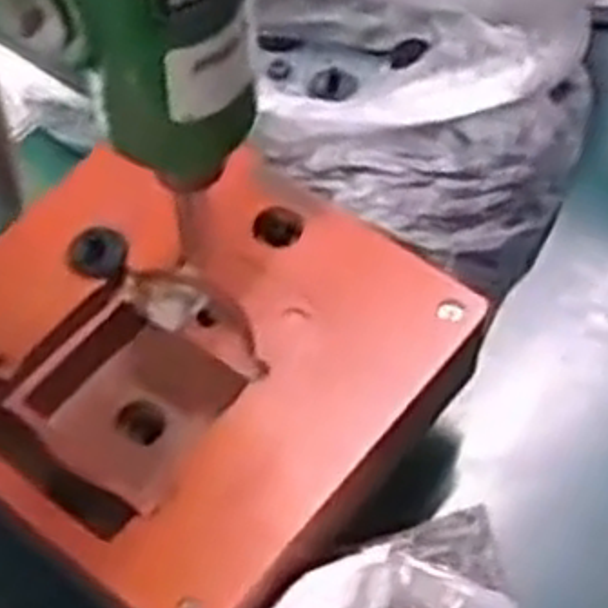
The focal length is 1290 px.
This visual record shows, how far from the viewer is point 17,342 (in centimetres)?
42.2

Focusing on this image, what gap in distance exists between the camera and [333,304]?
0.43 meters

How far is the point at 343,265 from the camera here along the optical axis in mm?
436

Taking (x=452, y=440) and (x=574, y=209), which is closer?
(x=452, y=440)

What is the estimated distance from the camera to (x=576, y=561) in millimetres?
451

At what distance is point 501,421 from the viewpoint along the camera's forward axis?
0.48 metres

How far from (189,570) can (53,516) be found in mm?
46

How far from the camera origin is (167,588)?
1.252 ft

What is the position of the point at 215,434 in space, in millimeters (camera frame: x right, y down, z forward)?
(-28, 42, 411)

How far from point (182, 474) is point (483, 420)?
12.7 centimetres

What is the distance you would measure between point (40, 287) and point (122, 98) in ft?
0.42

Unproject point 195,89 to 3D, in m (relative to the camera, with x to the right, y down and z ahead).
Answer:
(-0.027, -0.052, 0.314)

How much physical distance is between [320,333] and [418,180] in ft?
0.33

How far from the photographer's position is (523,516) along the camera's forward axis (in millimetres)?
459

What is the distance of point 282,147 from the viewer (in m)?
0.50

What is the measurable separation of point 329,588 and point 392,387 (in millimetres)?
67

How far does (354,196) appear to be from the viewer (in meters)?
0.49

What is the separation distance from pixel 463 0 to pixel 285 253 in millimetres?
184

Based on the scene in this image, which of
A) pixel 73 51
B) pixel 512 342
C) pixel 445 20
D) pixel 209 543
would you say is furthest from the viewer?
pixel 445 20

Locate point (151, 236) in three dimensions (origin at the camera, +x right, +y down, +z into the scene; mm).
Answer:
(-52, -23, 440)

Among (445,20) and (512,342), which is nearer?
(512,342)

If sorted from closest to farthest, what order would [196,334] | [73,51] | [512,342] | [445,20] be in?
1. [73,51]
2. [196,334]
3. [512,342]
4. [445,20]
